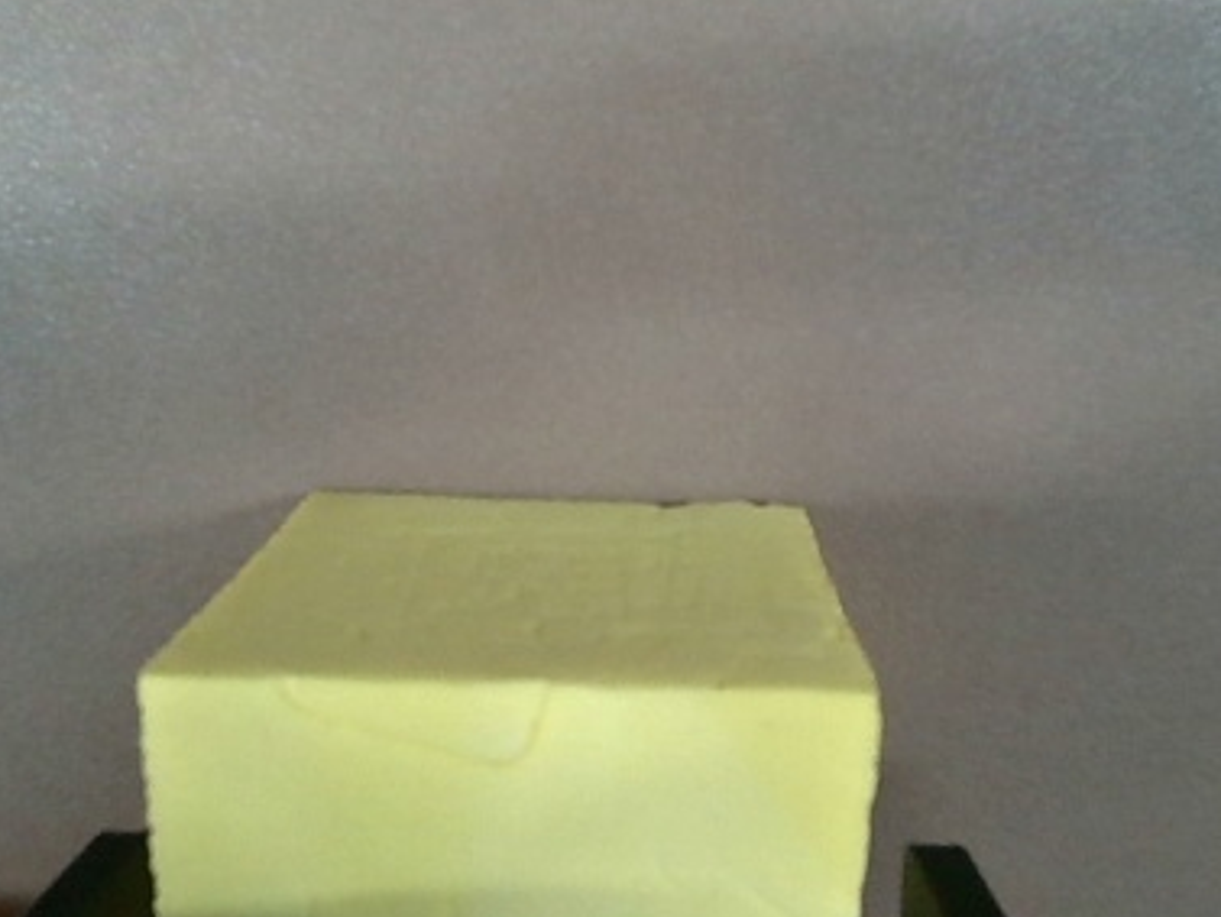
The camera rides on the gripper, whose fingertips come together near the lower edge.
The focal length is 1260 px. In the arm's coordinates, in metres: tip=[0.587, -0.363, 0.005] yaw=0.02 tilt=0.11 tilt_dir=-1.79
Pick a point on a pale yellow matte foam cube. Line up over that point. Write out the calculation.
Pale yellow matte foam cube: at (513, 776)
Where the gripper would land: (533, 910)
Offset right in the image ≈ 0.004 m
Offset up in the image ≈ 0.042 m
Image right, in the arm's axes = (cos(yaw), sin(yaw)) = (cos(0.02), sin(0.02)) = (1.000, 0.020)
Image up, in the arm's axes = (-sin(yaw), cos(yaw)) = (-0.020, 1.000)
Move = offset right * image right + offset up * image up = 0.004 * (1.000, 0.020) + 0.042 * (-0.020, 1.000) = (0.003, 0.042) m
Target = tip + move = (0.587, -0.363) + (0.003, 0.042) = (0.590, -0.321) m
Distance to move = sqrt(0.003^2 + 0.042^2) = 0.042 m
Lined up before moving (within 0.02 m)? 0.042 >= 0.02, so no
